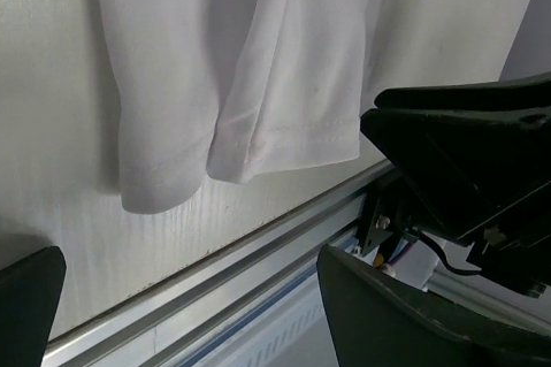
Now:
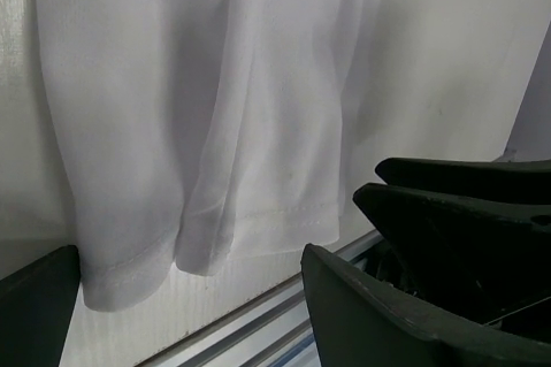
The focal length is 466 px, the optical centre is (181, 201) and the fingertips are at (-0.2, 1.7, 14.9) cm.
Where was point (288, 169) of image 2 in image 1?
[313, 84]
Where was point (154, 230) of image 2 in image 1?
[192, 135]
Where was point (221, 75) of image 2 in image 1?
out of view
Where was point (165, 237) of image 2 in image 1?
[201, 144]
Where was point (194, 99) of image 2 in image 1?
[231, 6]
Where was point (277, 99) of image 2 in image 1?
[308, 12]
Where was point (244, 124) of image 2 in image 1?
[282, 30]
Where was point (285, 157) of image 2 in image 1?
[312, 71]
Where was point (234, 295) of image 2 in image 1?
[250, 217]
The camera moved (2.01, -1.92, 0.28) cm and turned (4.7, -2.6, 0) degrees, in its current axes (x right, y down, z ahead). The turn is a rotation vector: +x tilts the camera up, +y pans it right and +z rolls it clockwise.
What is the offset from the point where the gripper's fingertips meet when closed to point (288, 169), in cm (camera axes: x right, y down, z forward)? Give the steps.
Same point in image 1: (313, 84)
Lens distortion: small
Without the rotation = (313, 84) rotated by (-4.7, 2.6, 0) degrees = (334, 123)
Parallax in x = 334 - 288 = 46 px
Pixels from centre = 334 - 181 = 153 px
Depth = (focal length * move right - pixels from centre * move ahead) / parallax = (466 * 2.01 - 153 * 0.28) / 46 = (936.66 - 42.84) / 46 = 893.82 / 46 = 19.4 cm
Right of the camera = (x - centre x) * depth / focal length = (288 - 181) * 19.4 / 466 = 4.5 cm
Down from the camera = (y - centre y) * depth / focal length = (169 - 201) * 19.4 / 466 = -1.3 cm
Offset = (right, down, depth) - fingertips = (4.5, -1.3, 19.4) - (-0.2, 1.7, 14.9) = (4.7, -3.0, 4.5) cm
Would the fingertips close on that exact spot? no
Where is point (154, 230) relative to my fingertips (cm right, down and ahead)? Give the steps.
Same point in image 1: (192, 135)
Lens distortion: small
Without the rotation = (192, 135) rotated by (-4.7, 2.6, 0) degrees = (213, 174)
Parallax in x = 213 - 154 = 59 px
Pixels from centre = 213 - 181 = 32 px
Depth = (focal length * move right - pixels from centre * move ahead) / parallax = (466 * 2.01 - 32 * 0.28) / 59 = (936.66 - 8.96) / 59 = 927.7 / 59 = 15.7 cm
Right of the camera = (x - centre x) * depth / focal length = (154 - 181) * 15.7 / 466 = -0.9 cm
Down from the camera = (y - centre y) * depth / focal length = (230 - 201) * 15.7 / 466 = 1.0 cm
Offset = (right, down, depth) - fingertips = (-0.9, 1.0, 15.7) - (-0.2, 1.7, 14.9) = (-0.7, -0.7, 0.8) cm
Would the fingertips close on that exact spot? maybe
